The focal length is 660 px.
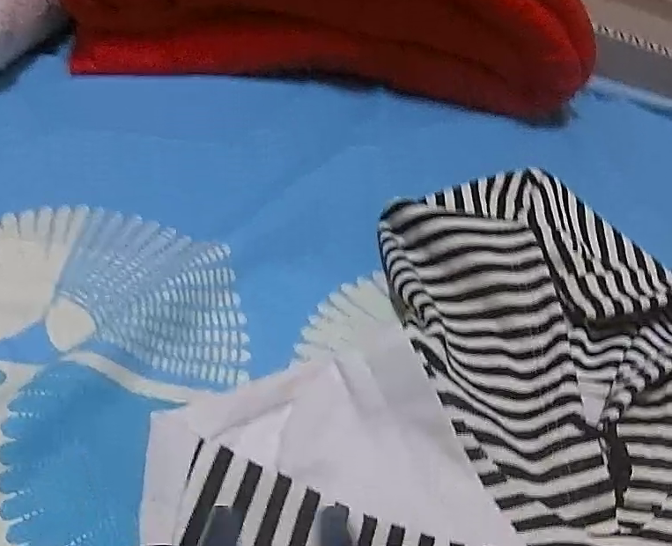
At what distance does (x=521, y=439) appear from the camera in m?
0.346

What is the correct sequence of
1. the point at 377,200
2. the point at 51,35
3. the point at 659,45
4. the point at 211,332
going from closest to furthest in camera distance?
the point at 211,332
the point at 377,200
the point at 51,35
the point at 659,45

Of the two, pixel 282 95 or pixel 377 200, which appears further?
pixel 282 95

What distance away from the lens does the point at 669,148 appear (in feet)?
2.414

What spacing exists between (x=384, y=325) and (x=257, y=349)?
0.288 feet

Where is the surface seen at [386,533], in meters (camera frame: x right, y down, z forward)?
(0.025, 0.123, 0.295)

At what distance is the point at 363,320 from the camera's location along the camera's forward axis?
422 mm

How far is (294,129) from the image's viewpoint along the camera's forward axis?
0.601 metres

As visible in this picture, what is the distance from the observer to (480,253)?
440mm

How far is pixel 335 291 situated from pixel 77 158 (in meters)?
0.258

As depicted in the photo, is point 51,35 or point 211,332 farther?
point 51,35

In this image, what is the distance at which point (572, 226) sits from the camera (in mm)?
515

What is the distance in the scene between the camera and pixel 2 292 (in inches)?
15.26

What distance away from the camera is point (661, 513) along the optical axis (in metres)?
0.325

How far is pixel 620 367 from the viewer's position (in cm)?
39.0

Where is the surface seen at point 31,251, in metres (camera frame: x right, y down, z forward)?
(-0.210, -0.019, 0.421)

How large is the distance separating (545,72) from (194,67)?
0.366m

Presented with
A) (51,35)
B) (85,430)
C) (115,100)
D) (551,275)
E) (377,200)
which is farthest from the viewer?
(51,35)

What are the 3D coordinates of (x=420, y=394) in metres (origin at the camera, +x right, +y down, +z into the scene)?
(0.046, 0.064, 0.347)

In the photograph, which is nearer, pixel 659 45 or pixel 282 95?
pixel 282 95

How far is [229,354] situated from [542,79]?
0.474 meters

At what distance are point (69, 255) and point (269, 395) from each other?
0.182 m

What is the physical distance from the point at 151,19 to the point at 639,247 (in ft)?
1.709
